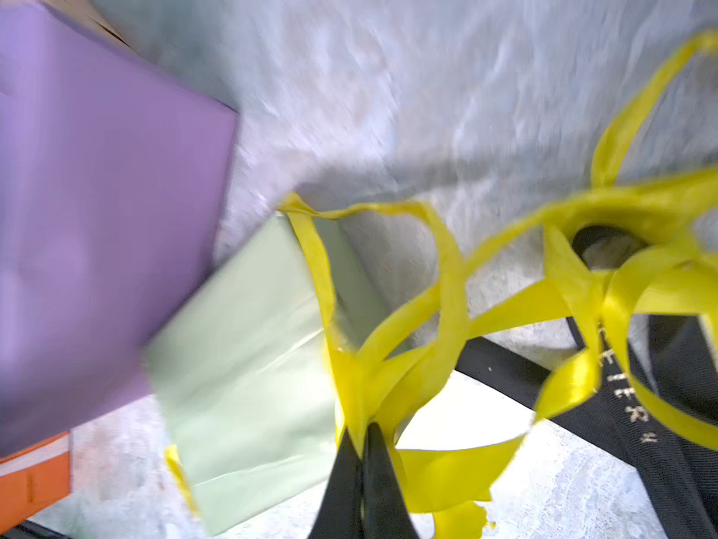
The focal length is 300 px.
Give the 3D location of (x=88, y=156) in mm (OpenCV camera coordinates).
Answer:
(-156, -61, 171)

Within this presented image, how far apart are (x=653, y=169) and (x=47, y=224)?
330 mm

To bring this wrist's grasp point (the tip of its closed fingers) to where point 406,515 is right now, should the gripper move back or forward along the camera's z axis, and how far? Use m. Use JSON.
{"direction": "back", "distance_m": 0.033}

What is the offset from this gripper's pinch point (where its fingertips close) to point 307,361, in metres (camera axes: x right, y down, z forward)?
(-0.028, -0.003, 0.069)

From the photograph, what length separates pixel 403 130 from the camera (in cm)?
21.0

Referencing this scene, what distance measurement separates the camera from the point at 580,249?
0.172 metres

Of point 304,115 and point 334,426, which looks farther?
point 304,115

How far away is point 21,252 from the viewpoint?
16.1cm

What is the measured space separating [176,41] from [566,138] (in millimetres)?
348

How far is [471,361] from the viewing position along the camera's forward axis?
19.8cm

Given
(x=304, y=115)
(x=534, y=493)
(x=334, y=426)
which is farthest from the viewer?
(x=304, y=115)

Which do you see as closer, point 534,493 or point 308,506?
point 534,493

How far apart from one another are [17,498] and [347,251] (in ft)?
1.607

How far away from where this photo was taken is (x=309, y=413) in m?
0.165

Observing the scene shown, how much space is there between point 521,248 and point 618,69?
0.101 m

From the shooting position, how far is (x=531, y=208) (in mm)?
182

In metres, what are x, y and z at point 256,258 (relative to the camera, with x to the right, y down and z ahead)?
(-0.062, -0.006, 0.183)

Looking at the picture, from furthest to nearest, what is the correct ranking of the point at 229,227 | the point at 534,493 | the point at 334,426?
the point at 229,227, the point at 534,493, the point at 334,426

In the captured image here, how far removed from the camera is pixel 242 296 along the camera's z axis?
0.184 meters

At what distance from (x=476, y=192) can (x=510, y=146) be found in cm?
3.1

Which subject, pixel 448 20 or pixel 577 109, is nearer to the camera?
pixel 577 109

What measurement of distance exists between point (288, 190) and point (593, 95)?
0.206 meters

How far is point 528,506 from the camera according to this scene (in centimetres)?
18.8

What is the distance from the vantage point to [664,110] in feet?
0.520

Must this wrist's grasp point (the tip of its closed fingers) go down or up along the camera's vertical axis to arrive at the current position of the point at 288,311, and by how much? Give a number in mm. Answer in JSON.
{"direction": "up", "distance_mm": 28}

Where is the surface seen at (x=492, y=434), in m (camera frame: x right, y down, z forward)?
(0.085, 0.098, 0.195)

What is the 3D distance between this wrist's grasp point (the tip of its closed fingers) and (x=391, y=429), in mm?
12
